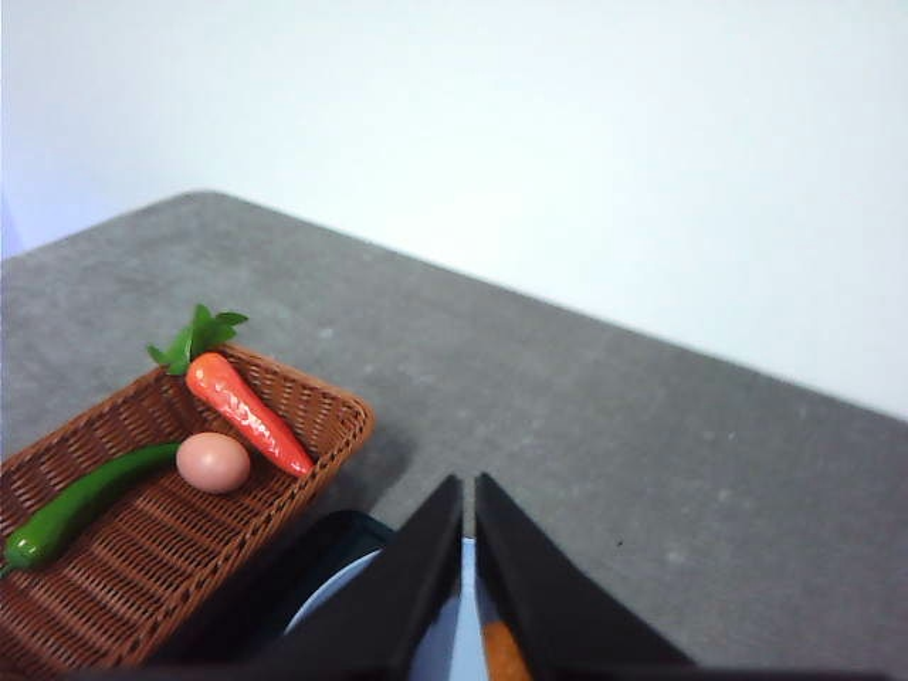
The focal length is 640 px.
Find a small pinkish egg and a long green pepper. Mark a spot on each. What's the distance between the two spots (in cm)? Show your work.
Small pinkish egg: pixel (213, 461), depth: about 46.7 cm
Long green pepper: pixel (58, 521), depth: about 42.6 cm
Difference in the image plane: about 9.2 cm
Depth difference = 46.7 - 42.6 = 4.1 cm
Straight-line distance = sqrt(difference in the image plane^2 + depth difference^2) = sqrt(9.2^2 + 4.1^2) = 10.1 cm
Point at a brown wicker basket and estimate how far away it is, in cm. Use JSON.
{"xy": [100, 609], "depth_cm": 40.7}
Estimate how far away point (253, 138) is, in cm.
90.0
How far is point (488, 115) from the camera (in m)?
0.697
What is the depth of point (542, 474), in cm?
53.5
